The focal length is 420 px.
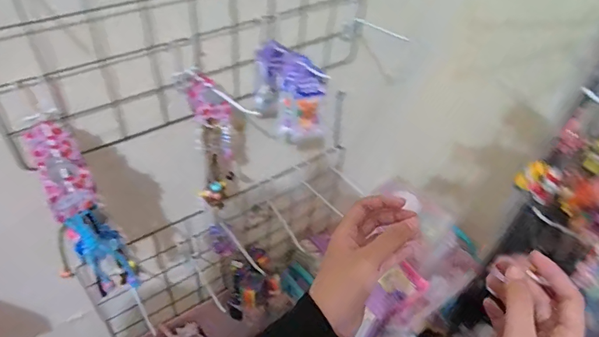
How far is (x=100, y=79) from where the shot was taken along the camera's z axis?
49.2 centimetres

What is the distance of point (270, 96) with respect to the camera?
597mm

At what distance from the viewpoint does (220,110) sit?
1.709ft

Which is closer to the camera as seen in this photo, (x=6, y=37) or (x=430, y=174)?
(x=6, y=37)

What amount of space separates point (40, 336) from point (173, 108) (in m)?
0.429

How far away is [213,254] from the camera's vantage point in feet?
2.612

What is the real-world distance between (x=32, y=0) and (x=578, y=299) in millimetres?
546

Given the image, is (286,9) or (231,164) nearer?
(286,9)

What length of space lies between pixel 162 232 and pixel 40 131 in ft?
0.950

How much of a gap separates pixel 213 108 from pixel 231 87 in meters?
0.104

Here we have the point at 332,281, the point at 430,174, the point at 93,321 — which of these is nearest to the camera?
the point at 332,281

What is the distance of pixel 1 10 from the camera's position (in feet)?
1.336

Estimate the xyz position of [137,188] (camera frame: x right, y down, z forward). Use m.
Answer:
(-0.237, 0.028, 0.616)

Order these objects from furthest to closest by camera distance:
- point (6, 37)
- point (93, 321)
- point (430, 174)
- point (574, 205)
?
point (430, 174)
point (93, 321)
point (574, 205)
point (6, 37)

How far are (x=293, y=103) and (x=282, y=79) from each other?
0.115 feet

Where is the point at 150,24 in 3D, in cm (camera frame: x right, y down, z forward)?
(-17.2, -16.6, 48.6)

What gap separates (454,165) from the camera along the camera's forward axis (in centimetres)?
104.7

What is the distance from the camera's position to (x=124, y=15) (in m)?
0.462

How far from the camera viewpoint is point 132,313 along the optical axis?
2.510 ft

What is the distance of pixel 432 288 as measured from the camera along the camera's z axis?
0.942 meters

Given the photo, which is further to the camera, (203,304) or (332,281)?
(203,304)

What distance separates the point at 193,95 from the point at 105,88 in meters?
0.102

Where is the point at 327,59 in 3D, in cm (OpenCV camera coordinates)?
(4.6, -17.9, 69.3)
